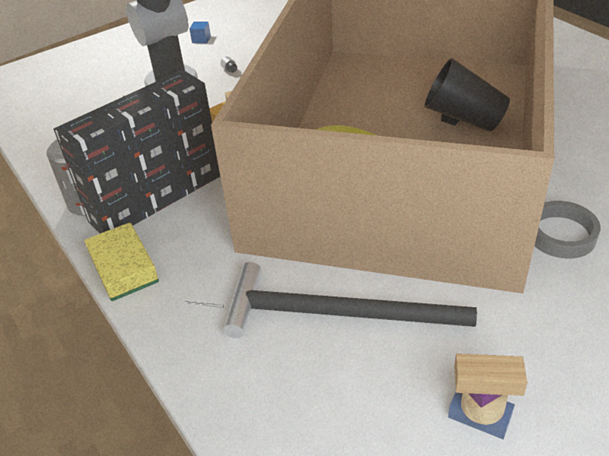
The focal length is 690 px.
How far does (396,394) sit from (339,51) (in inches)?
31.96

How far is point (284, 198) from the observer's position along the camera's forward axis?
0.889m

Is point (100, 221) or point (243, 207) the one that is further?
point (100, 221)

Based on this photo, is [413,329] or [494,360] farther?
[413,329]

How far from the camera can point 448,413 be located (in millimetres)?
763

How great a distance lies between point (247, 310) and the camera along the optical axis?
879mm

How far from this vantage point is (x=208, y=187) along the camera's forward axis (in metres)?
1.100

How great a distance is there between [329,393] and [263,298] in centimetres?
15.5

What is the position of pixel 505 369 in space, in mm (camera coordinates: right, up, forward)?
(205, -145, 699)

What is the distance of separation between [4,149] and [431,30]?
0.815 m

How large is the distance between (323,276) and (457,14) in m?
0.628

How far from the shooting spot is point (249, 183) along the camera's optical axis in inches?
34.92

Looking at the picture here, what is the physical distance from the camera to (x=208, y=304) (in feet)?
2.987

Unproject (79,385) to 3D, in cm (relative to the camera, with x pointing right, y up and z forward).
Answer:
(-62.6, -44.0, 190.8)

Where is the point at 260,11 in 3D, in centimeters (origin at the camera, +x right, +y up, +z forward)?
(-9.9, 49.2, 155.8)

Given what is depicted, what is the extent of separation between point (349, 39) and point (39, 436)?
1286mm

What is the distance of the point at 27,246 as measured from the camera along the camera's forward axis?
7.695 feet

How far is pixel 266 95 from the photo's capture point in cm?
99.9

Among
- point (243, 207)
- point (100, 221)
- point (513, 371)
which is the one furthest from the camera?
point (100, 221)

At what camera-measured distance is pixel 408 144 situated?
783 mm

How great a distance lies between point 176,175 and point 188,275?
0.178 meters

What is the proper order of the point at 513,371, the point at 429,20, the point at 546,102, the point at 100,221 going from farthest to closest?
the point at 429,20, the point at 100,221, the point at 546,102, the point at 513,371
